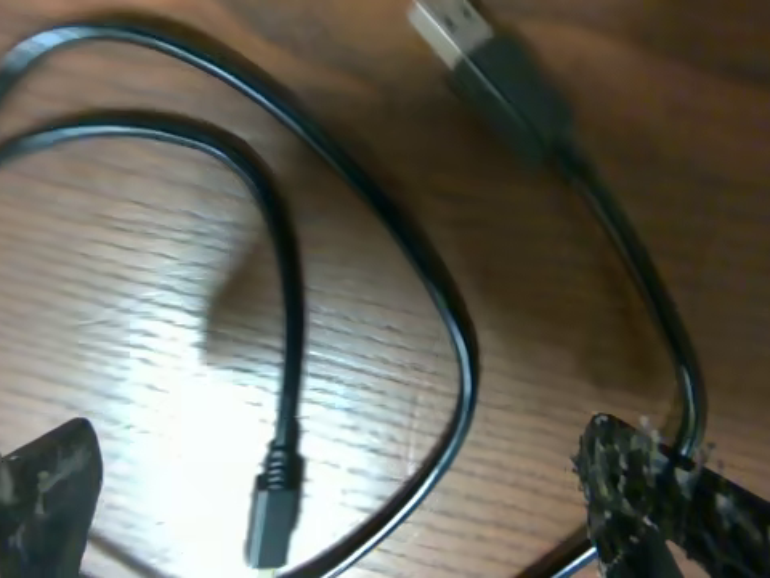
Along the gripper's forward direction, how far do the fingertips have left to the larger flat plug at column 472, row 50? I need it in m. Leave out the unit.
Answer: 0.035
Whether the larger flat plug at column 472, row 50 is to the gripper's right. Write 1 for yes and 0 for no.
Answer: 1
